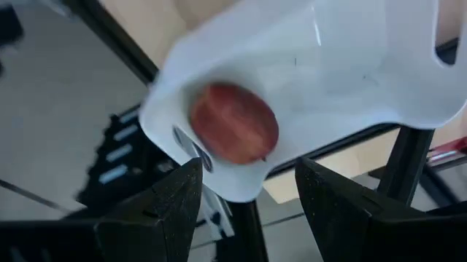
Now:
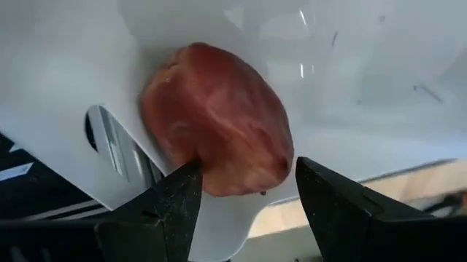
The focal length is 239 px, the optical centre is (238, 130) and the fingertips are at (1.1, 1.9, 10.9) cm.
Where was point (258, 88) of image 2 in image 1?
[249, 101]
